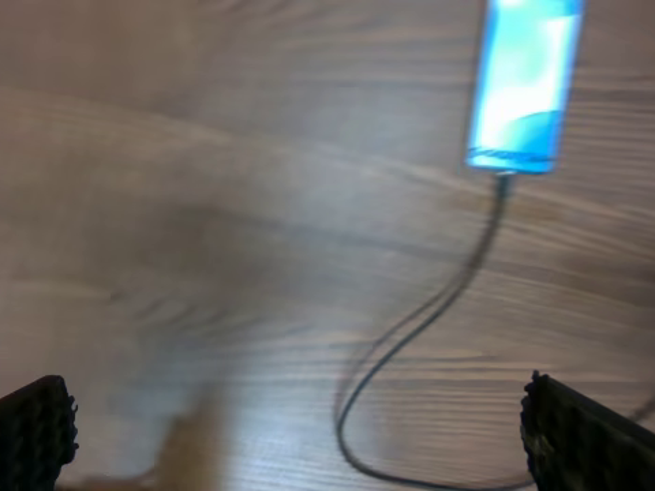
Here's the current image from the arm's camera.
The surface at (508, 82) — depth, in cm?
approximately 40.6 cm
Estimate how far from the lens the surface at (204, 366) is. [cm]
approximately 40.6 cm
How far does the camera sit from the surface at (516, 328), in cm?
approximately 43.9 cm
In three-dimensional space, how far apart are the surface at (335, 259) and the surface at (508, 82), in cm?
approximately 21.9 cm
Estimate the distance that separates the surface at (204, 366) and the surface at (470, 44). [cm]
approximately 37.9 cm
